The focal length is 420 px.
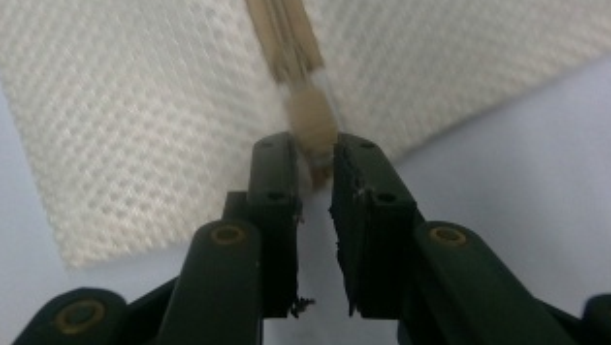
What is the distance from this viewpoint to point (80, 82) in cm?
12.1

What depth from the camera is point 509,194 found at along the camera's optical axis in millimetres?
136

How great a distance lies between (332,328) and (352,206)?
0.066m

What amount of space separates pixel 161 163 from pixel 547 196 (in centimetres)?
11.9

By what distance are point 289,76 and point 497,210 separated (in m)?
0.076

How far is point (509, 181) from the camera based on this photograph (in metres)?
0.136

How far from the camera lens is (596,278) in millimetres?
140

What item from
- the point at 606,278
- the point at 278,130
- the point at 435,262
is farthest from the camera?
the point at 606,278

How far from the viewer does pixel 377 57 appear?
5.03 inches

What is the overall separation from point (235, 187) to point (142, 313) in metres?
0.065

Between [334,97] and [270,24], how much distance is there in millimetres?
30

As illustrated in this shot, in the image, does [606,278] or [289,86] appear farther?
[606,278]

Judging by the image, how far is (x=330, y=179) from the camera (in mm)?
114

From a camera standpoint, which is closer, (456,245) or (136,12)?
(456,245)

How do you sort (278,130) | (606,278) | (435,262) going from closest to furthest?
(435,262) → (278,130) → (606,278)

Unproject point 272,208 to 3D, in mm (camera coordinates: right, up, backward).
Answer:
(-6, -6, -75)

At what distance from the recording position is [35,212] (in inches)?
4.96

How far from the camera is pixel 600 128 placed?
137 millimetres

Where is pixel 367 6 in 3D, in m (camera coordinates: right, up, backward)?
(0.018, 0.050, -0.126)

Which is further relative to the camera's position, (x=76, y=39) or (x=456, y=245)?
(x=76, y=39)

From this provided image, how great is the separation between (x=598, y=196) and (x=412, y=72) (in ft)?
0.231

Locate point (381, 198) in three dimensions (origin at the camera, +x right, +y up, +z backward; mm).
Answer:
(13, -5, -78)

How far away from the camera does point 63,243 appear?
0.127 m
